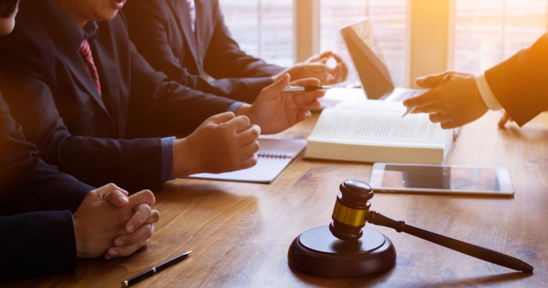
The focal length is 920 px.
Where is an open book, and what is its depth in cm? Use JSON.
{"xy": [378, 135], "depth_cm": 138.6}
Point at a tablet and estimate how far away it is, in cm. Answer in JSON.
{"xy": [440, 179], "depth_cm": 123.4}
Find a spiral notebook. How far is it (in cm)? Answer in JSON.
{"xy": [265, 162], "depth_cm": 133.3}
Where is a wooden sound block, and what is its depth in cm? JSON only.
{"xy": [340, 253], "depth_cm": 97.1}
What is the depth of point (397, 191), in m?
1.197
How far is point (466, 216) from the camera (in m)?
1.115
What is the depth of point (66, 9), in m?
1.344
